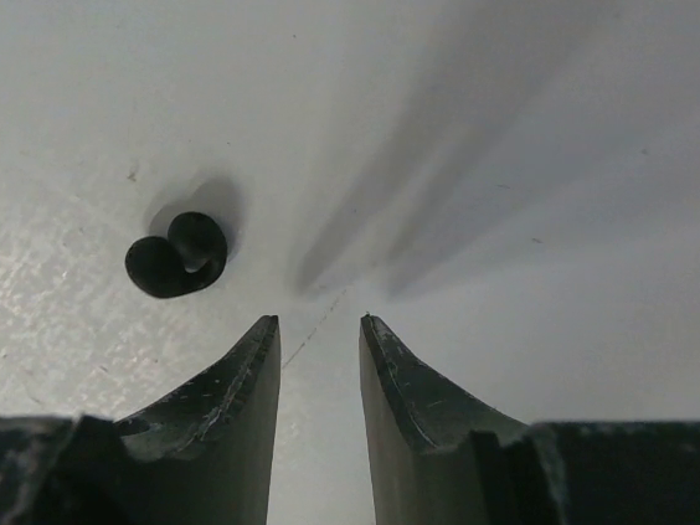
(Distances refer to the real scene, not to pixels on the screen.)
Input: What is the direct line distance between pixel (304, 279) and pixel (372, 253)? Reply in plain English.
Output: Roughly 0.021 metres in a straight line.
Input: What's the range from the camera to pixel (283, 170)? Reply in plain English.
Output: 0.133 metres, roughly.
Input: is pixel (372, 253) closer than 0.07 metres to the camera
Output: no
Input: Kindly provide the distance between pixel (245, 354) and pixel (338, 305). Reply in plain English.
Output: I get 0.053 metres.
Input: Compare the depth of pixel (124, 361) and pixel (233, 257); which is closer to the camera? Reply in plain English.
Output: Pixel (233, 257) is closer to the camera.
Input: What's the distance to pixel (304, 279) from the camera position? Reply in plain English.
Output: The camera is 0.153 metres from pixel (304, 279).
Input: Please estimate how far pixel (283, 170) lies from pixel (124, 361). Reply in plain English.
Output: roughly 0.089 metres
